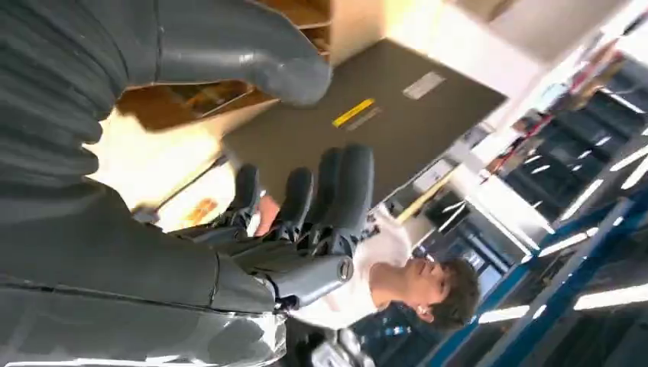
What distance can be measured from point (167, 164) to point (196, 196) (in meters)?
0.107

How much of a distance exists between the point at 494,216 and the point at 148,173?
19.081 feet

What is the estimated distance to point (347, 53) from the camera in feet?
1.860

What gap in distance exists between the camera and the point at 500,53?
2.046 ft

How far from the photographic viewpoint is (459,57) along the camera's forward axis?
27.74 inches

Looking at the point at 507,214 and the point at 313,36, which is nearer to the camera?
the point at 313,36

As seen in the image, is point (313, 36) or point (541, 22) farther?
point (541, 22)

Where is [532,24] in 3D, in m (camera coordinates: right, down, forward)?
(0.582, -0.449, 0.912)

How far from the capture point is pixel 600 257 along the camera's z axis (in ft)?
14.435

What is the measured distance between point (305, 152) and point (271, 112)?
0.348 ft

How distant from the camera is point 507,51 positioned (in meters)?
0.612

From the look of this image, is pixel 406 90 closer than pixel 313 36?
No

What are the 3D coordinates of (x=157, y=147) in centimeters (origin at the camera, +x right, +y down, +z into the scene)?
(-22.2, -5.1, 43.8)

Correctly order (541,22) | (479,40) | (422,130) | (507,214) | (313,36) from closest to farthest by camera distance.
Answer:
1. (313,36)
2. (422,130)
3. (479,40)
4. (541,22)
5. (507,214)

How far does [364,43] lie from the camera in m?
0.580

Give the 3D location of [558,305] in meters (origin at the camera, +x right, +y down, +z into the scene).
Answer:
(2.973, 1.516, 4.143)

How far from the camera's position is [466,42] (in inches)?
26.36

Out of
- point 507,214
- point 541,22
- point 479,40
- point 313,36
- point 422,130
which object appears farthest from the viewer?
point 507,214

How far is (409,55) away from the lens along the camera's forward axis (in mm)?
561

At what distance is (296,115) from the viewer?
50.9 centimetres

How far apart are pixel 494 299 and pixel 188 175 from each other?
5.676 m

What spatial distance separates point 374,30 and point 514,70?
0.926 feet

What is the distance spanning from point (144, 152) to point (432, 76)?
434 millimetres
